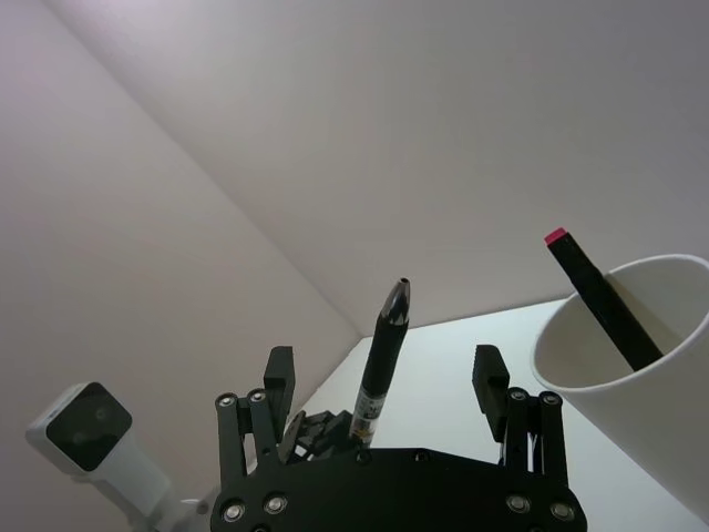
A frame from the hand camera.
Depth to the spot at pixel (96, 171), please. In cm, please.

80.6

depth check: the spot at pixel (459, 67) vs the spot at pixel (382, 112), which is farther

spot at pixel (382, 112)

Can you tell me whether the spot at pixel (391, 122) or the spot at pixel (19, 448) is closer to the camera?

spot at pixel (391, 122)

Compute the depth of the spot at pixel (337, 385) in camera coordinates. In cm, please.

87.5

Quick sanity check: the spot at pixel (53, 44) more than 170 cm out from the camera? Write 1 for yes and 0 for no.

0

